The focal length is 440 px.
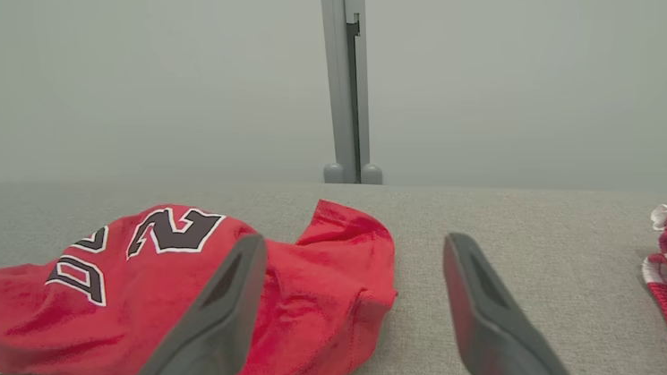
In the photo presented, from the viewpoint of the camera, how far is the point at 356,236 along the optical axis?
363 millimetres

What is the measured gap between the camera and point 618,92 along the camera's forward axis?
68.4 centimetres

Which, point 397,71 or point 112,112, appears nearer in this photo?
point 397,71

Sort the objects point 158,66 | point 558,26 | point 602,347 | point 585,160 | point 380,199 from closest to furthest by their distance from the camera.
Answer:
point 602,347 → point 380,199 → point 558,26 → point 585,160 → point 158,66

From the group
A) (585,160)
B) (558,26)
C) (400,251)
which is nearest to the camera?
(400,251)

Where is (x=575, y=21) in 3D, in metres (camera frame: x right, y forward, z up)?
(0.356, 0.650, 0.245)

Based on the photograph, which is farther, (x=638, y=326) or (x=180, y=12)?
(x=180, y=12)

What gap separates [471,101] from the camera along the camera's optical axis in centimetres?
74.2

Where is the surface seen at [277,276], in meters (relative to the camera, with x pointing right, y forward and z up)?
(-0.033, 0.252, -0.051)

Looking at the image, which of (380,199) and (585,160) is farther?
(585,160)

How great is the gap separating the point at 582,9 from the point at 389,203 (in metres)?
0.447

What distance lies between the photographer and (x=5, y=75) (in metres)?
0.902

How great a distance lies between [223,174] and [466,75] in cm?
51.3

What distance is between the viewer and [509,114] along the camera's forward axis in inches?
29.03

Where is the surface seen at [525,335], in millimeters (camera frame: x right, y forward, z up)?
(33, 74, -25)

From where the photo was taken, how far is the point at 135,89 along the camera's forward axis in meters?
0.862

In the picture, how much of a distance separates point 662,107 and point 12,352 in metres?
0.854

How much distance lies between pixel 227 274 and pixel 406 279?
10.55 inches

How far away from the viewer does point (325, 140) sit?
0.841 metres

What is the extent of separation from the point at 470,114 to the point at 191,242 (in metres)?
0.593

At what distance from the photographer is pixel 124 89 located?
2.842ft

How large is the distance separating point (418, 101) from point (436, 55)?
0.266ft

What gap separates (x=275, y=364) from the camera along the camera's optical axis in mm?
226
